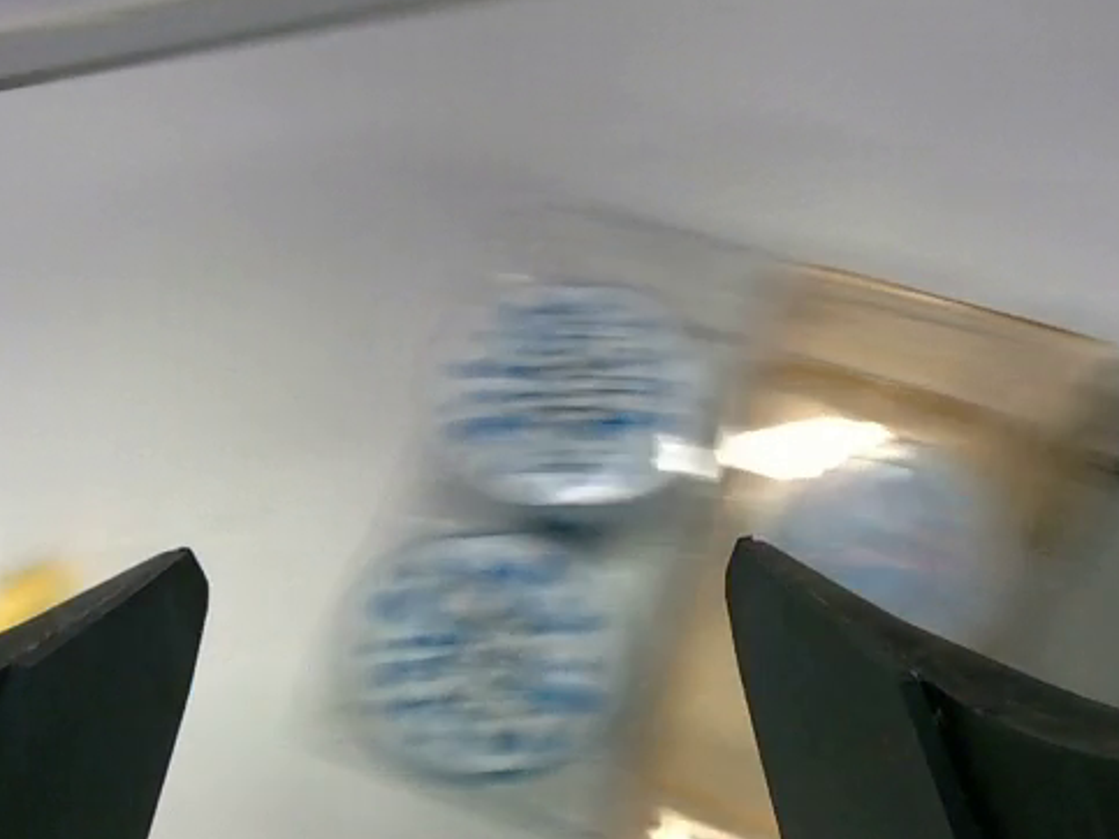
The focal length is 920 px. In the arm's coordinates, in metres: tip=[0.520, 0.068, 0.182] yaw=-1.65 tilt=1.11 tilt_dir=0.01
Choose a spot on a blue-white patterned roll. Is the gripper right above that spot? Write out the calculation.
Blue-white patterned roll: at (483, 659)
Spot straight below the gripper: (561, 610)
Offset right in the picture ≈ -0.026 m
Offset up in the picture ≈ -0.014 m
Picture right, in the arm's axes = (cos(yaw), sin(yaw)) = (cos(-1.65), sin(-1.65)) = (-0.079, -0.997)
Picture up, in the arm's axes = (-sin(yaw), cos(yaw)) = (0.997, -0.079)
Move = offset right × picture right + offset up × picture up = -0.026 × (-0.079, -0.997) + (-0.014) × (0.997, -0.079) = (-0.012, 0.027) m
Target = tip + move = (0.520, 0.068) + (-0.012, 0.027) = (0.508, 0.095) m
Length of the move = √((-0.012)² + 0.027²) = 0.030 m
Lined up (within 0.02 m)? 0.030 ≥ 0.02, so no
